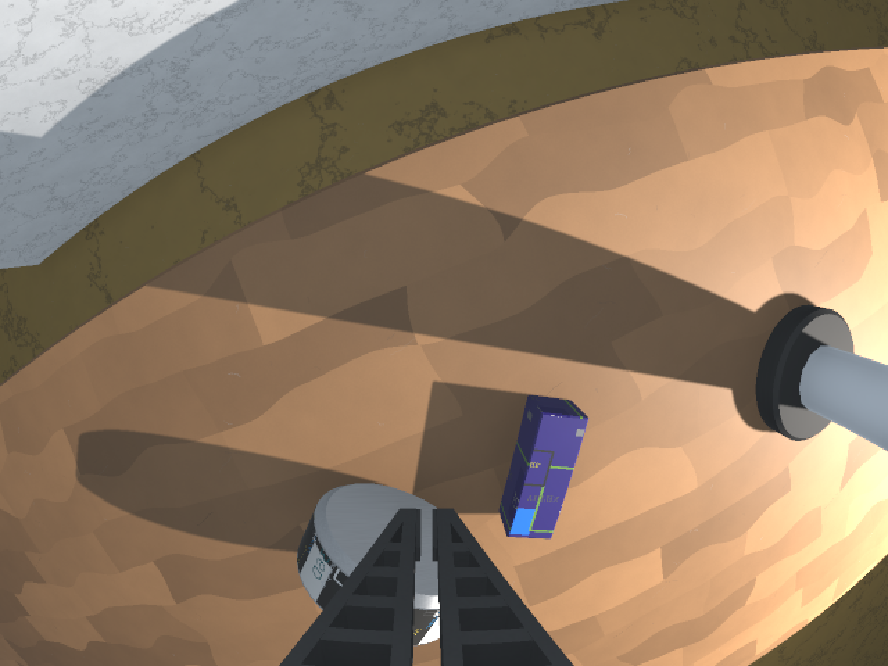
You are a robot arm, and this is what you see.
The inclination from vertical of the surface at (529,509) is 90°.
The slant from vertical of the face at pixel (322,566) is 42°.
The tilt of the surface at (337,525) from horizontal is 90°.
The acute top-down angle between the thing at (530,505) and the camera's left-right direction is 80°.
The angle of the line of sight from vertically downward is 11°.
